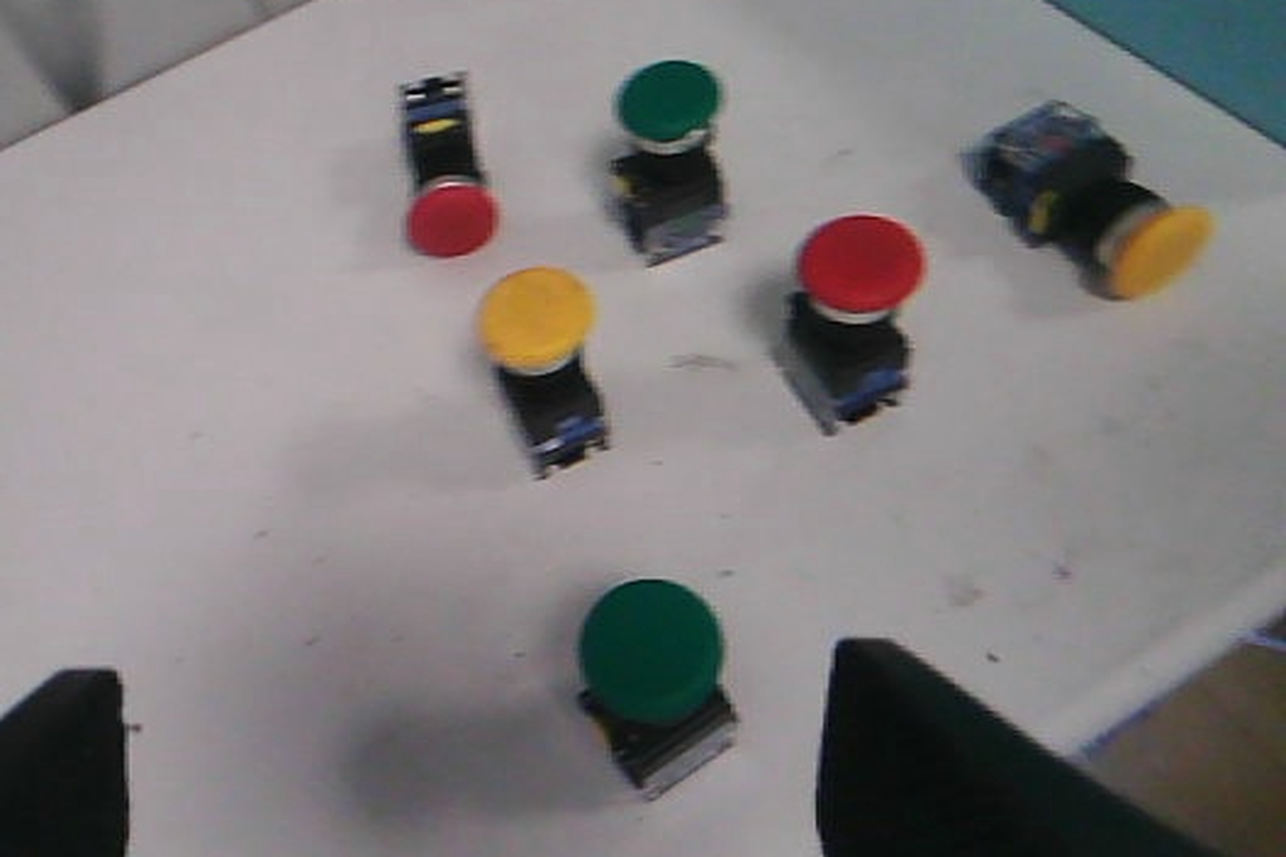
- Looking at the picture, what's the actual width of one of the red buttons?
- 3.6 centimeters
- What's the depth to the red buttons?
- 47.2 centimeters
